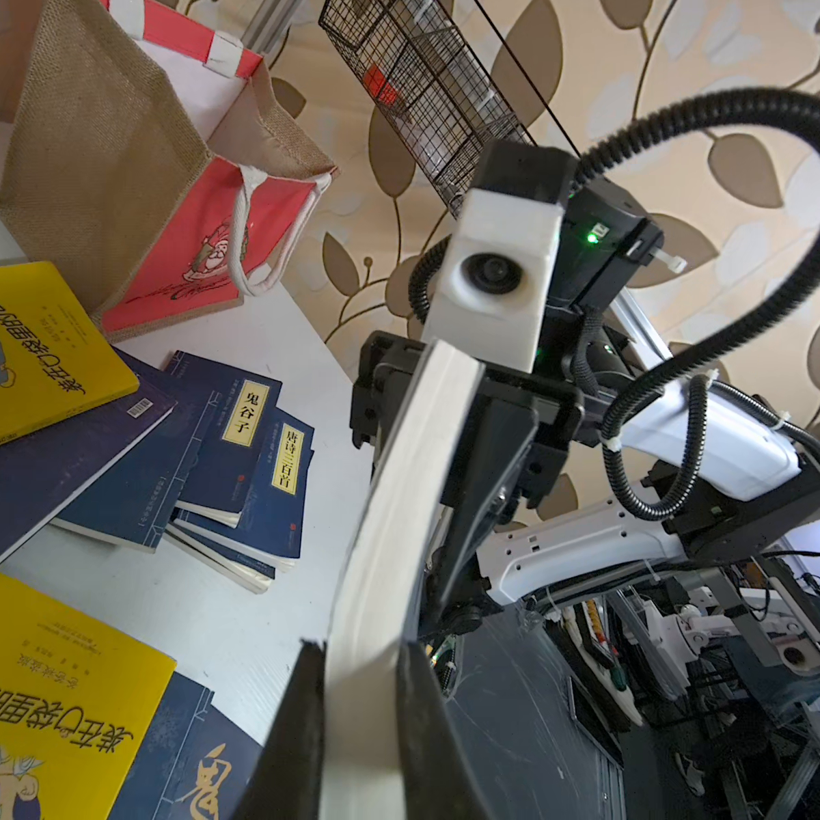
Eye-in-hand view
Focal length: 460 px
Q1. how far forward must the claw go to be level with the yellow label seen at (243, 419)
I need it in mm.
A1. 382mm

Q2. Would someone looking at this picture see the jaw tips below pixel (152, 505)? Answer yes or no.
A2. yes

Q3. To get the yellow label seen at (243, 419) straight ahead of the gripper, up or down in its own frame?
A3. down

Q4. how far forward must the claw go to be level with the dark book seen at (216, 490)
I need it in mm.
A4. 294mm

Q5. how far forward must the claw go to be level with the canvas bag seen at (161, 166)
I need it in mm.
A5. 384mm

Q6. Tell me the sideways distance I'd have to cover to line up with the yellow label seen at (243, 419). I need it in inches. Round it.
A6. left: 5in

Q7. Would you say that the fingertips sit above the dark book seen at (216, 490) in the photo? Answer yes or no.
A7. no

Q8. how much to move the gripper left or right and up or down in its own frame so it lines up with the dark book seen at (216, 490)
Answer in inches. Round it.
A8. left: 5in, down: 7in

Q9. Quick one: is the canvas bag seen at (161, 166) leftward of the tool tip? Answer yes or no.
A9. yes

